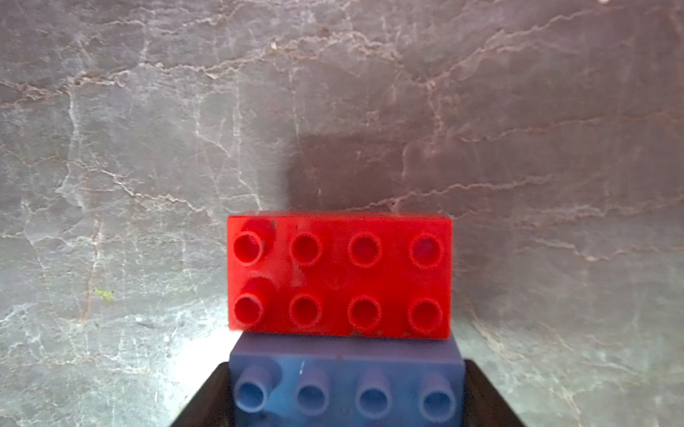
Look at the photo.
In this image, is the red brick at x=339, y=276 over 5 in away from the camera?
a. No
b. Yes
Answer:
a. No
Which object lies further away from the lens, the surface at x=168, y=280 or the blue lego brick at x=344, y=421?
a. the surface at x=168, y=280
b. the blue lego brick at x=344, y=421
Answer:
a. the surface at x=168, y=280
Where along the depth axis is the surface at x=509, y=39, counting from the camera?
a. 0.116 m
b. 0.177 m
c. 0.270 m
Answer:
a. 0.116 m
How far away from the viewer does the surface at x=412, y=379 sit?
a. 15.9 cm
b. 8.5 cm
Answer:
b. 8.5 cm
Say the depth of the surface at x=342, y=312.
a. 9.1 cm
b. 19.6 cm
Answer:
a. 9.1 cm
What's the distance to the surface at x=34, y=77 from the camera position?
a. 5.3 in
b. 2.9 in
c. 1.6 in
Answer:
a. 5.3 in
